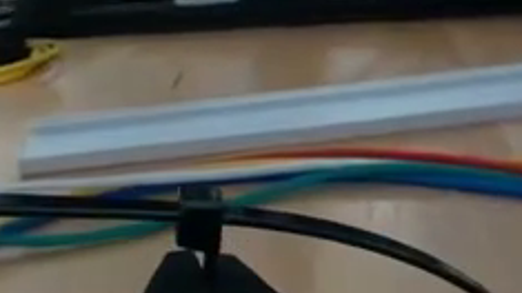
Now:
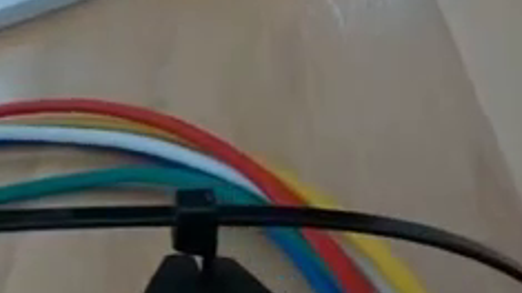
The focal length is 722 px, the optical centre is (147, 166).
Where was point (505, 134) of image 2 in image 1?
out of view
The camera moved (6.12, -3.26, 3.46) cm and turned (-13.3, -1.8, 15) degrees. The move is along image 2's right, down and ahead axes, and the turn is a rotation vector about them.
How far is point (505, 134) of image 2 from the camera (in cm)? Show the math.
In image 1: out of view, so can't triangulate
Depth by eye ≈ 17.3 cm
